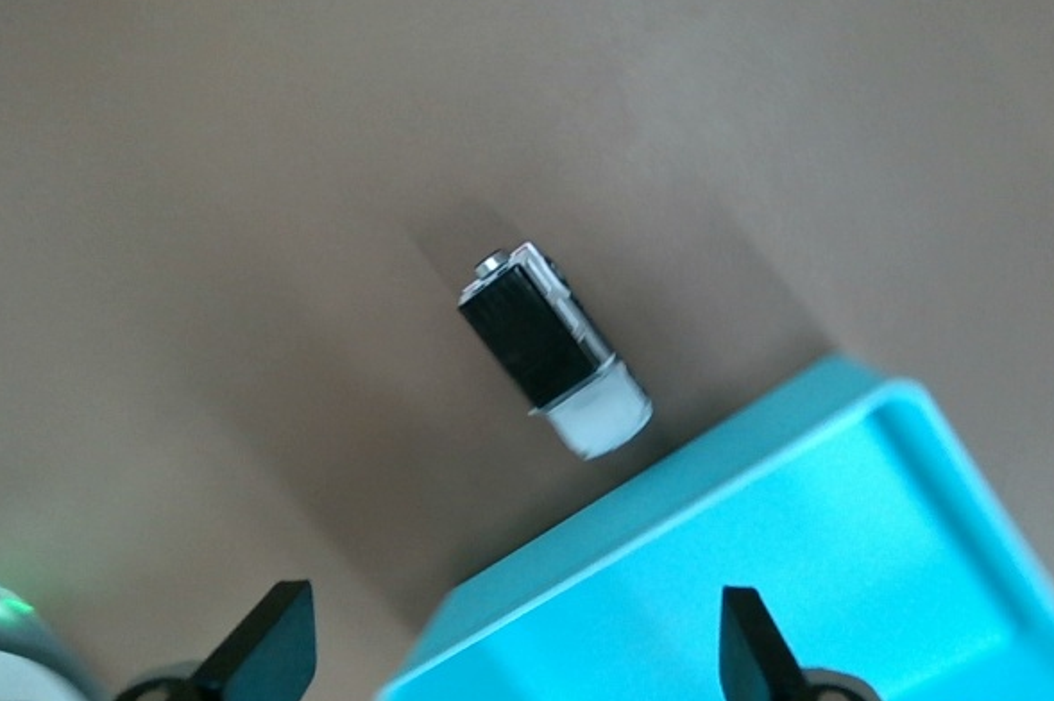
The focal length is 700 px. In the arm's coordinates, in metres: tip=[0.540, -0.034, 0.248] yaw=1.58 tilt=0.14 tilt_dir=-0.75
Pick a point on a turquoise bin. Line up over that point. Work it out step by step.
Turquoise bin: pixel (834, 499)
Spot straight below the gripper: (584, 379)
Gap right in the picture ≈ 0.148 m
Gap up in the picture ≈ -0.088 m
Picture right, in the arm's axes = (cos(yaw), sin(yaw)) = (cos(1.58), sin(1.58)) = (-0.009, 1.000)
Picture up, in the arm's axes = (-sin(yaw), cos(yaw)) = (-1.000, -0.009)
Move = gap right × picture right + gap up × picture up = 0.148 × (-0.009, 1.000) + (-0.088) × (-1.000, -0.009) = (0.087, 0.149) m
New position = tip + move = (0.540, -0.034) + (0.087, 0.149) = (0.627, 0.115) m
Distance to move = √(0.087² + 0.149²) = 0.173 m
Lined up to begin with (within 0.02 m)? 0.173 ≥ 0.02, so no
